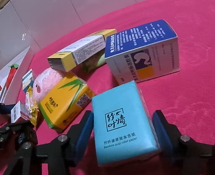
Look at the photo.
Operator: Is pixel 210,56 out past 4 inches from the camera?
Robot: Yes
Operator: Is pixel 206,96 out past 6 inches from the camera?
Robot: No
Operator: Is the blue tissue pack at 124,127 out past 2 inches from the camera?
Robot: Yes
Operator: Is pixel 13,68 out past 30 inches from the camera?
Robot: No
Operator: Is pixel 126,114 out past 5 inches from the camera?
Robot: No
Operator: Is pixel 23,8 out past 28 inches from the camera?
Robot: No
